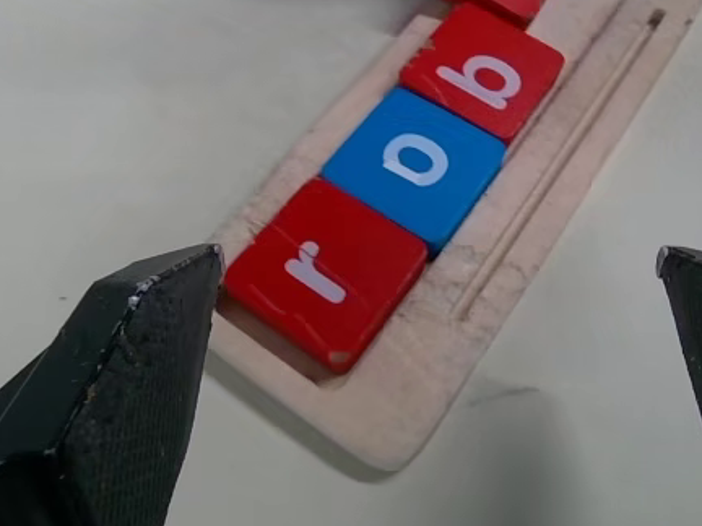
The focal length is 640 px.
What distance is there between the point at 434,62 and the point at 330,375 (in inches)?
3.00

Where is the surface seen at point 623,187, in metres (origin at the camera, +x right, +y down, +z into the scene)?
(0.061, -0.017, 0.141)

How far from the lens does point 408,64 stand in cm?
14.8

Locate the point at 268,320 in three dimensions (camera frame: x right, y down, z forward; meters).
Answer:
(-0.016, 0.011, 0.125)

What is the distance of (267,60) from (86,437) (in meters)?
0.12

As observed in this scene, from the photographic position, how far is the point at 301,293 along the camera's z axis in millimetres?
126

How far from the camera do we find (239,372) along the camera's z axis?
12.5 centimetres

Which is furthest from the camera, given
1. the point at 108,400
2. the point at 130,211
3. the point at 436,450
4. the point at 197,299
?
the point at 130,211

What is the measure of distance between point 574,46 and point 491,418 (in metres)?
0.10

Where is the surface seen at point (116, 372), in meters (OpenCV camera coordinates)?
(-0.025, 0.011, 0.069)

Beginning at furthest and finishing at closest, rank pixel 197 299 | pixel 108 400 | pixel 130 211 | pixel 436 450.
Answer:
1. pixel 130 211
2. pixel 436 450
3. pixel 197 299
4. pixel 108 400

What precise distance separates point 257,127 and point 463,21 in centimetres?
5.6

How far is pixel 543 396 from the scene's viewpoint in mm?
122

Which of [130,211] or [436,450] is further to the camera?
[130,211]

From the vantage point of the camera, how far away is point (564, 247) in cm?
13.5

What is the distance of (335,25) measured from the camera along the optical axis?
0.541 feet

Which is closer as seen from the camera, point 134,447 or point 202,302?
point 134,447

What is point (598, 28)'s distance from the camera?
0.16m

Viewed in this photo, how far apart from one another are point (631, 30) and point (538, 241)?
7.0cm

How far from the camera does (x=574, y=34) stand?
0.16m

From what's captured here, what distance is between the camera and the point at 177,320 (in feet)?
0.28

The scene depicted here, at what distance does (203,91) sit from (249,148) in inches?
0.82

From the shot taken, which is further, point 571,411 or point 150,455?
point 571,411
